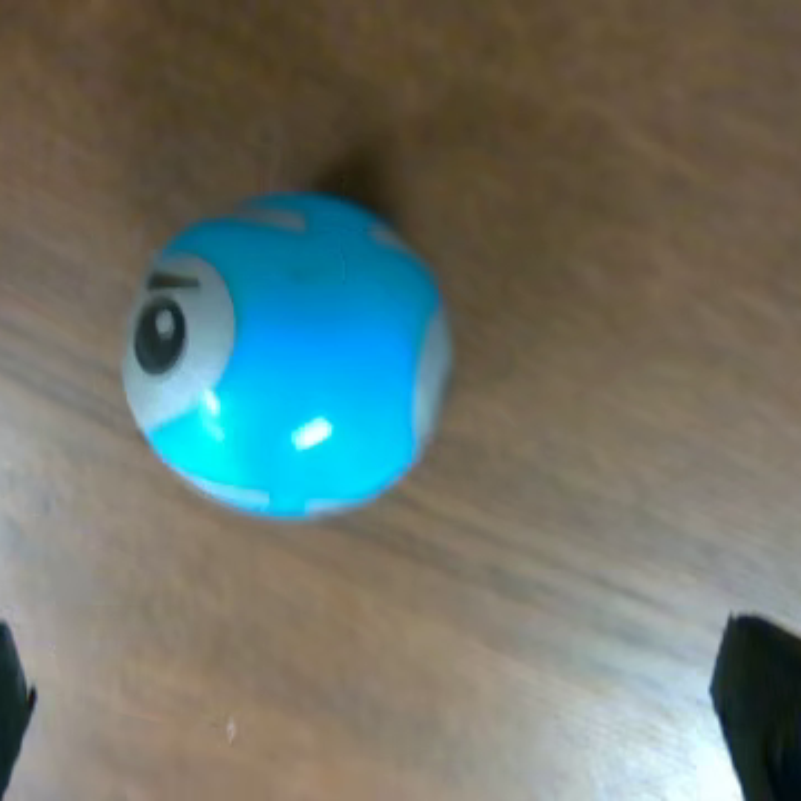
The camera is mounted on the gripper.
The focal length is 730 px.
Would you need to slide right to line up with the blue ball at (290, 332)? no
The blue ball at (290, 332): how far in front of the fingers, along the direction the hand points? 37 millimetres or so.
